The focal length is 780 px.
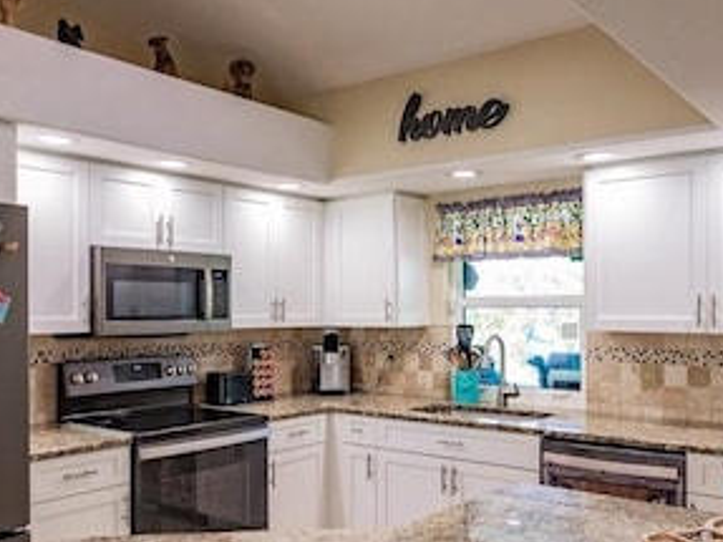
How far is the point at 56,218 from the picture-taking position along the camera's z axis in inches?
126

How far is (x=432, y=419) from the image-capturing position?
3.67m

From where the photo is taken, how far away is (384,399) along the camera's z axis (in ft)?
14.5

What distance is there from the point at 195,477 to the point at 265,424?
49 cm

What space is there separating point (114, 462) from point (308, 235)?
5.93 feet

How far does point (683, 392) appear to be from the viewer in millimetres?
3534

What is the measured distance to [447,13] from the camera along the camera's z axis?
3280mm

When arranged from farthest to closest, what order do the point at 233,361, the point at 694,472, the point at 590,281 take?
the point at 233,361, the point at 590,281, the point at 694,472

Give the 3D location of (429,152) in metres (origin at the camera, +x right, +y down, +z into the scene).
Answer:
(0.31, -0.53, 3.66)

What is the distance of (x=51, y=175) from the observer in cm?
319

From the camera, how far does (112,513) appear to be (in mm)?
2954

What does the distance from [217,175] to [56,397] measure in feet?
4.15

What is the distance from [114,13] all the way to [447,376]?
2468mm

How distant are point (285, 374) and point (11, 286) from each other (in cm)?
224

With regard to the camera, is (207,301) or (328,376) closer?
(207,301)

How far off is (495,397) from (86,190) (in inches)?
89.3

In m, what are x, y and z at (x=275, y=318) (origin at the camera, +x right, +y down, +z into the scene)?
(-0.46, 0.27, 4.15)

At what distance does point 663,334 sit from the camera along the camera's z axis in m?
3.57

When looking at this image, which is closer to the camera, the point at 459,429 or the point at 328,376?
the point at 459,429

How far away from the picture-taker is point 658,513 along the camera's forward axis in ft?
6.24

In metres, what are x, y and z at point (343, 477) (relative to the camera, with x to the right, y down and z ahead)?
(-0.09, 1.09, 4.01)

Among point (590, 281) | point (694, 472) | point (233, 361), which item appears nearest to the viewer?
point (694, 472)
